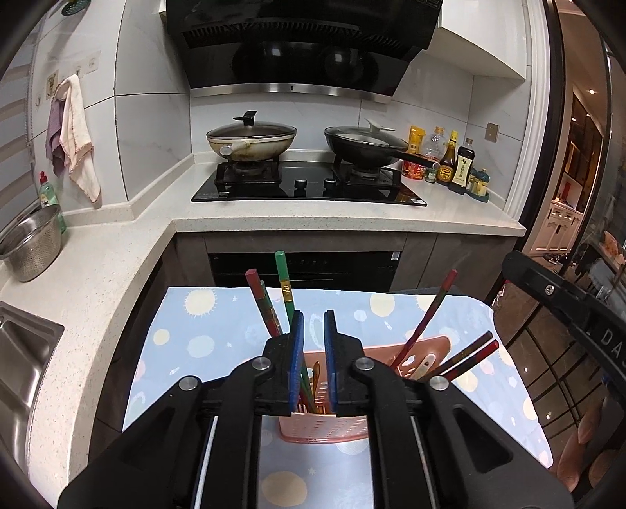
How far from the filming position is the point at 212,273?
683mm

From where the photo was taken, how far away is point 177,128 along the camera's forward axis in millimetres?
759

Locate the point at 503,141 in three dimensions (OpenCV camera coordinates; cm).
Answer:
(90.4, -53.2, 78.2)

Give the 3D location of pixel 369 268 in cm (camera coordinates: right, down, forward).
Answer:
(17.6, 4.4, 75.0)

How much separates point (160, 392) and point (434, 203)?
92.6 cm

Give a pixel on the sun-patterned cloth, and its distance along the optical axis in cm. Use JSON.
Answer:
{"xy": [203, 329], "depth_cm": 36.0}

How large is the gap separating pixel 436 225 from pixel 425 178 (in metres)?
0.469

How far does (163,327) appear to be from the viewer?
350 millimetres

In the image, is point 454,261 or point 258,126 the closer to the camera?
point 258,126

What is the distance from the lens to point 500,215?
0.809 m

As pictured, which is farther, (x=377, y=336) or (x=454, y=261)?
(x=454, y=261)

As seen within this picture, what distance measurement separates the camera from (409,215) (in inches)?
26.38

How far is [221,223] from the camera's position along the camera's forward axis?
1.896 feet

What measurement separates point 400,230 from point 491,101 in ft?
3.184

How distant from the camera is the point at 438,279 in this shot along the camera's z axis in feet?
2.734

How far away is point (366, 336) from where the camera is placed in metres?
0.390

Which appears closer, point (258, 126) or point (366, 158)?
point (258, 126)

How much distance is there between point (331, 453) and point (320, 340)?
0.186m

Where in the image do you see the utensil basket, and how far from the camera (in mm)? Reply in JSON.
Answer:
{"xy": [324, 428], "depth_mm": 190}
